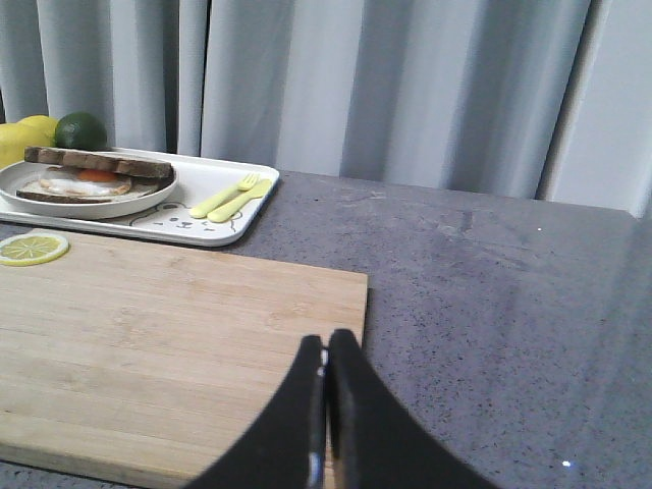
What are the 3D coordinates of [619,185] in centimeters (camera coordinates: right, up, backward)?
(43.0, 6.8, -73.3)

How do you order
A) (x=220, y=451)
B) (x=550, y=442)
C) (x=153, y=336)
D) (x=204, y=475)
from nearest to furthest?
(x=204, y=475) → (x=220, y=451) → (x=550, y=442) → (x=153, y=336)

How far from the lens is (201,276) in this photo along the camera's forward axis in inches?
17.20

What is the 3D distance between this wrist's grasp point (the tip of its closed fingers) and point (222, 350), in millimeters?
248

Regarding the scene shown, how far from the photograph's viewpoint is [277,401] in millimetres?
84

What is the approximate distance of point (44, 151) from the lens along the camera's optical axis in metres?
0.574

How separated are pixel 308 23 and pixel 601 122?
0.437m

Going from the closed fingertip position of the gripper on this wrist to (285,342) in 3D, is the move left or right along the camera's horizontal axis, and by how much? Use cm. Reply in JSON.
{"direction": "left", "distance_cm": 3.0}

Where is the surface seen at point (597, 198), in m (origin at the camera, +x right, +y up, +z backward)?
(0.404, 0.051, -0.744)

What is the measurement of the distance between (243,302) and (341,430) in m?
0.337

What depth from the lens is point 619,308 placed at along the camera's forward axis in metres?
0.484

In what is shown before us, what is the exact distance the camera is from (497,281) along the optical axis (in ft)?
1.683

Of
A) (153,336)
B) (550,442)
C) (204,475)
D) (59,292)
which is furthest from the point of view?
(59,292)

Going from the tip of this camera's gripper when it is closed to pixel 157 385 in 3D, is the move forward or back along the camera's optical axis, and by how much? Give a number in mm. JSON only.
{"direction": "forward", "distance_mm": 197}

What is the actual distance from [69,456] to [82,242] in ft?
0.835

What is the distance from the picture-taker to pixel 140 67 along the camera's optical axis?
752 mm

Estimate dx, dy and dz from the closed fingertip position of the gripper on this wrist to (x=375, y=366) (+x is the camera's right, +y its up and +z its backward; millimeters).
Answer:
(36, -67, -255)

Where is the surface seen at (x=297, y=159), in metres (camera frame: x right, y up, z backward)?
(-0.041, 0.120, -0.822)

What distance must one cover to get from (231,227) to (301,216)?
0.321ft

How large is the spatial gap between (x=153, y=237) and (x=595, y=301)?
44.7cm

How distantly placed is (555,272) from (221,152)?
0.518m

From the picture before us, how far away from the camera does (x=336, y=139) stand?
2.566 ft

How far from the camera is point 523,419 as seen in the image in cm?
33.6

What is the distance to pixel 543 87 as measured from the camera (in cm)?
71.0

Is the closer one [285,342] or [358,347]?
[358,347]

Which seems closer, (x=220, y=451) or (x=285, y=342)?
(x=220, y=451)

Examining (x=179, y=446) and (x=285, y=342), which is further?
(x=285, y=342)
